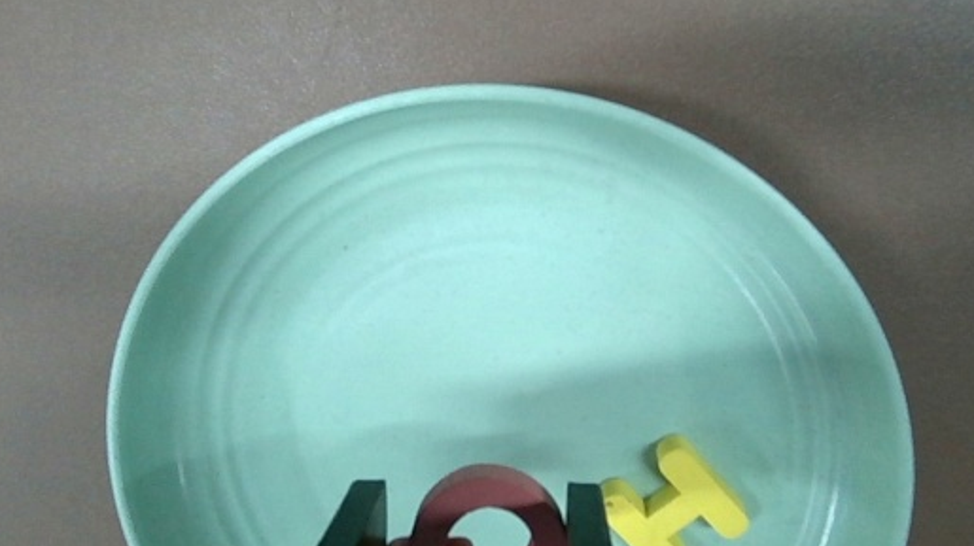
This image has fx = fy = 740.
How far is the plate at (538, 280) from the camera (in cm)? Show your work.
True span ≈ 18.2 cm
Opposite edges: (123, 328), (899, 378)
Span in the image = √((899 - 123)² + (378 - 328)²) = 778 px
Distance = focal length × true span / span in the image = 740 × 18.2 / 778 = 17.3 cm
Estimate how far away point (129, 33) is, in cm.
18.8
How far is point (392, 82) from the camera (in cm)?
18.5
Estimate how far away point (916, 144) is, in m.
0.175
